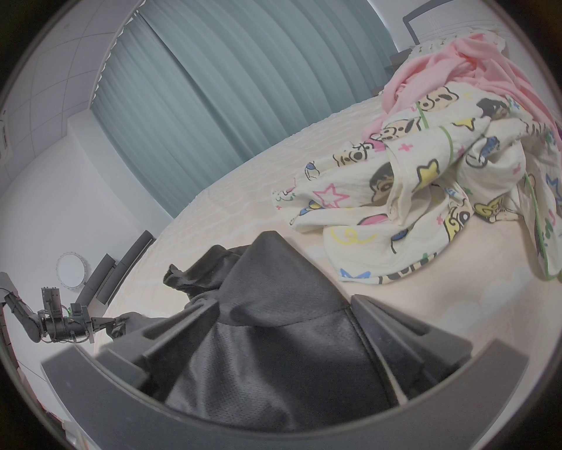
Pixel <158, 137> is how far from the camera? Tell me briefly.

Roughly 128.0 cm.

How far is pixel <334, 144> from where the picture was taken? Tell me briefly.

The depth is 31.3 cm.

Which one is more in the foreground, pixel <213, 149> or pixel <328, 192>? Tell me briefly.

Pixel <328, 192> is closer to the camera.

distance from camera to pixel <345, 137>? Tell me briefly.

31.4 cm, roughly.

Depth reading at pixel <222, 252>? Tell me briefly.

I'd estimate 15.5 cm.

